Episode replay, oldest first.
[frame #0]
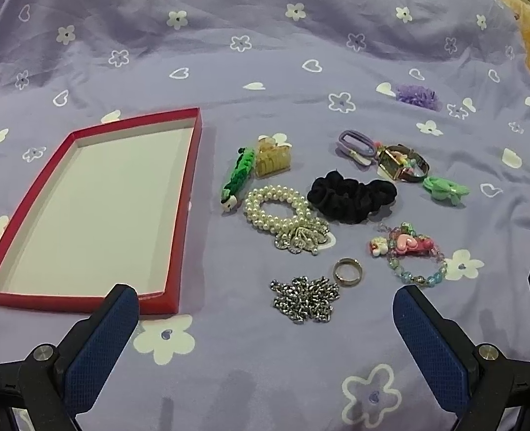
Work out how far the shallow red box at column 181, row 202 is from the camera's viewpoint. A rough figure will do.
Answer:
Roughly 0.26 m from the viewpoint.
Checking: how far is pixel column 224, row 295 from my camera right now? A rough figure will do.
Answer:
Roughly 0.22 m.
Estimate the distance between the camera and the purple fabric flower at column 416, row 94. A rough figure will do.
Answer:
That's 0.43 m.
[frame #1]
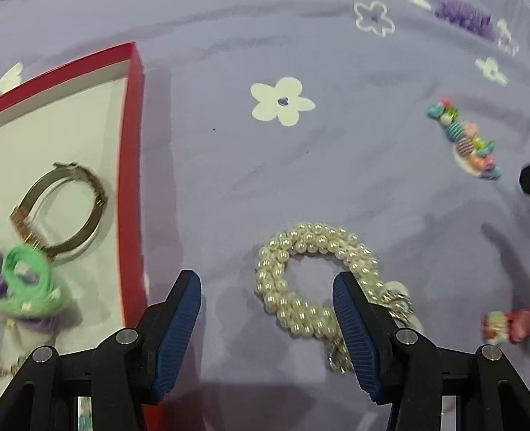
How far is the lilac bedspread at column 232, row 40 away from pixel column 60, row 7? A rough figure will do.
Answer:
Somewhere around 0.22 m.
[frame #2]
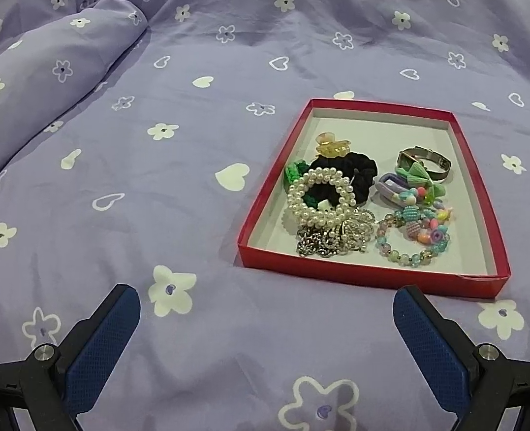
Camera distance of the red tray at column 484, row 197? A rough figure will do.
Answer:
Estimated at 0.23 m.
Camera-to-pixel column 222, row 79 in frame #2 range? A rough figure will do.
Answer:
Roughly 0.49 m from the viewpoint.
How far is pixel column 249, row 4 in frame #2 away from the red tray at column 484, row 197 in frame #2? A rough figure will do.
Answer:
Roughly 0.55 m.
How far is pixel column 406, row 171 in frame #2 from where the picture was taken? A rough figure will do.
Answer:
Approximately 0.28 m.
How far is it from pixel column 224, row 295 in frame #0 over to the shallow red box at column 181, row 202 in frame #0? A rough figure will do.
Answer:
Around 0.09 m, point to point.
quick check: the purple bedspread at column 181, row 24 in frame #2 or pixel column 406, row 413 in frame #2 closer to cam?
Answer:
The closer one is pixel column 406, row 413 in frame #2.
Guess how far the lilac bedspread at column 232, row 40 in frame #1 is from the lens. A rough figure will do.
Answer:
It's 0.21 m away.
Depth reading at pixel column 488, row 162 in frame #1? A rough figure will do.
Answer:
About 0.18 m.
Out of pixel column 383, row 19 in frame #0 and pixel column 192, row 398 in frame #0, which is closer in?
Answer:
It's pixel column 192, row 398 in frame #0.
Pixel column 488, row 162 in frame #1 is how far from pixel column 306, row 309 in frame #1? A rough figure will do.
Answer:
Around 0.18 m.
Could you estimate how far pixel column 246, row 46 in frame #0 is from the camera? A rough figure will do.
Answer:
The depth is 0.54 m.
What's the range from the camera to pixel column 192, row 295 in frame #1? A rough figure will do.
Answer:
About 0.11 m.
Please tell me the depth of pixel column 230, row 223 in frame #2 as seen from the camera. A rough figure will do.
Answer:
Around 0.27 m.
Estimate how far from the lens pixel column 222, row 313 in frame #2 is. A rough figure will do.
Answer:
Around 0.21 m.
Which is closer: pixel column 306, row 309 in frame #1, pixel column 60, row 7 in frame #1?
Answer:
It looks like pixel column 306, row 309 in frame #1 is nearer.
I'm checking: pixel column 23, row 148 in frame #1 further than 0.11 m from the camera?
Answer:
yes
